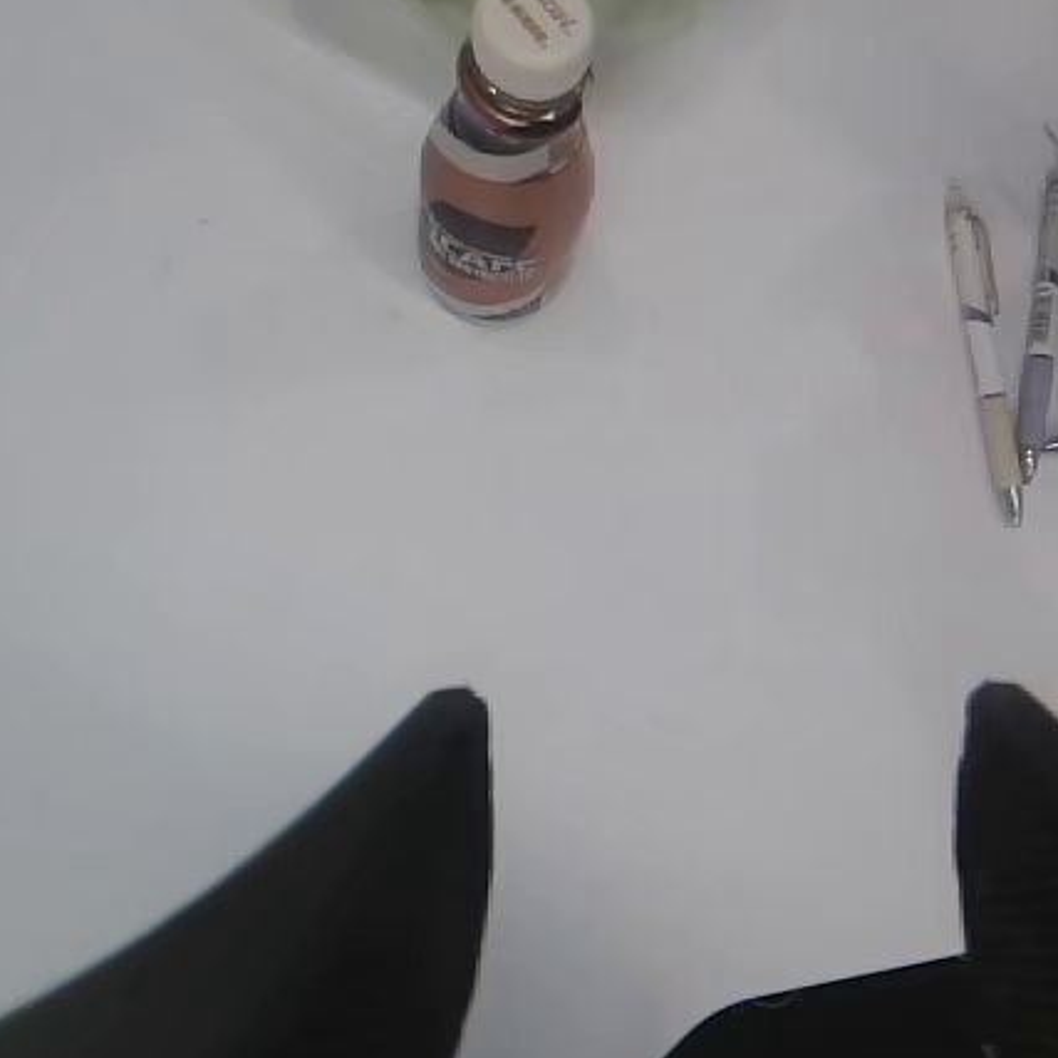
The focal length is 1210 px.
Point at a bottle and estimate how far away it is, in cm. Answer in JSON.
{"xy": [509, 159], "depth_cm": 36.0}
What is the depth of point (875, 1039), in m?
0.444
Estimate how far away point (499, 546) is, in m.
0.449
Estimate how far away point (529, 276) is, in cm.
42.5
